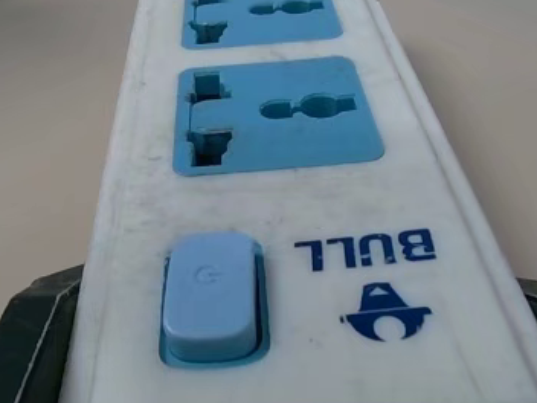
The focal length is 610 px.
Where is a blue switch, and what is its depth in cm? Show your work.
Location: (209, 325)
Edges: (165, 297), (257, 297)
Span in pixels = 257 - 165 = 92 px
Actual span ≈ 1.0 cm
Depth = focal length * actual span / span in pixels = 610 * 1.0 / 92 = 6.6 cm
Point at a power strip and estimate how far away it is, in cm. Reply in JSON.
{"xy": [311, 357], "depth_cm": 6.6}
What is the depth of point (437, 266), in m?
0.07
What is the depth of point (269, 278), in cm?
7.3
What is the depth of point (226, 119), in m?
0.10
